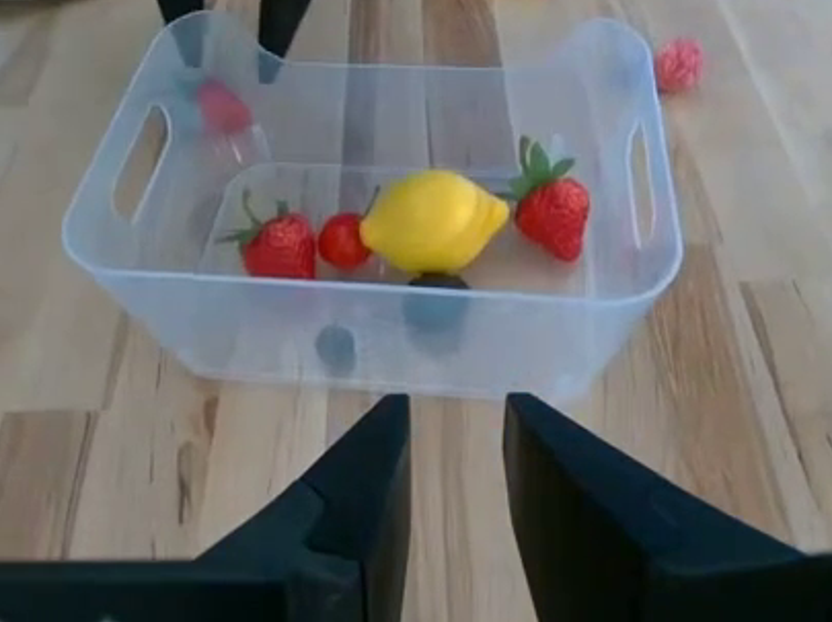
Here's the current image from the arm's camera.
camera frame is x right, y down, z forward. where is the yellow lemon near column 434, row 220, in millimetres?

(13, -36, 270)

